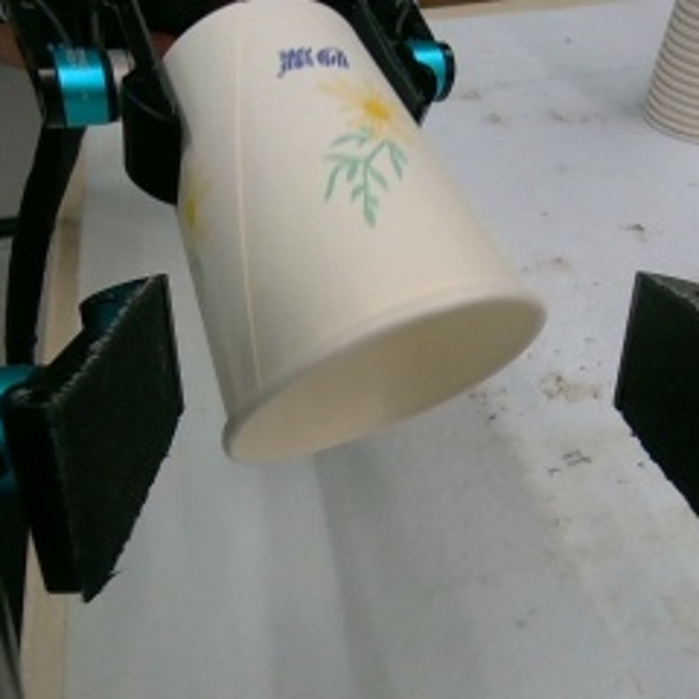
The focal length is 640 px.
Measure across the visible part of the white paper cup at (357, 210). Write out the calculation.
Actual span ≈ 5.0 cm
Opposite edges: (188, 245), (456, 191)
Span in pixels = √((456 - 188)² + (245 - 191)²) = 273 px
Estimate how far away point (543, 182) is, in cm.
33.2
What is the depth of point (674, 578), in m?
0.180
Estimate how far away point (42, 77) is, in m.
0.123
